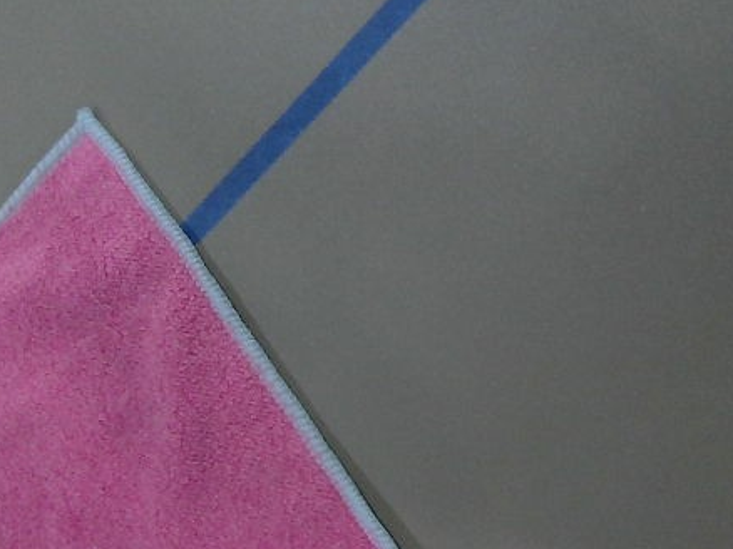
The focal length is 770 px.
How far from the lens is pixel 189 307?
28.5 cm

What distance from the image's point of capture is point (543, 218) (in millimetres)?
240

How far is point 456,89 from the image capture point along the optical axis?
25.0 centimetres

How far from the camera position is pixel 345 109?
26.4cm

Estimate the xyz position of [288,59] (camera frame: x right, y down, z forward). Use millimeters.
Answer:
(-27, -75, 271)

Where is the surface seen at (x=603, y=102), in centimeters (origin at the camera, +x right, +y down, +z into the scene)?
(7.2, -5.2, 23.3)

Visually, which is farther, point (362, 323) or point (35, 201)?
point (35, 201)

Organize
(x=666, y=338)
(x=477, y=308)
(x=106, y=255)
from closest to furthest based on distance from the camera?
(x=666, y=338), (x=477, y=308), (x=106, y=255)

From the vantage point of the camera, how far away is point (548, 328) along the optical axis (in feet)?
0.788

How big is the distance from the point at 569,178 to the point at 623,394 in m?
0.068

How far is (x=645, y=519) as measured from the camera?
9.07 inches

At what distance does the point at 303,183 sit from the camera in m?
0.270

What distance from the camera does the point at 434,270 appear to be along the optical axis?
253 millimetres

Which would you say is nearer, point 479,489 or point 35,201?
point 479,489

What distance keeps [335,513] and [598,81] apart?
0.166 meters

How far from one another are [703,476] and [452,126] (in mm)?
132

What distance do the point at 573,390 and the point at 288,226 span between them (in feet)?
0.365

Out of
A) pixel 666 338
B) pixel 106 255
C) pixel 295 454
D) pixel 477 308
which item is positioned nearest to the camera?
pixel 666 338

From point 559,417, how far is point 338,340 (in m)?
0.078

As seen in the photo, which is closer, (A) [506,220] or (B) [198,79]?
(A) [506,220]

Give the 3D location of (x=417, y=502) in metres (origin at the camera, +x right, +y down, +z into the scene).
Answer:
(0.017, 0.076, 0.257)

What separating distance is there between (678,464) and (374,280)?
11.1 cm

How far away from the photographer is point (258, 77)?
0.276 m
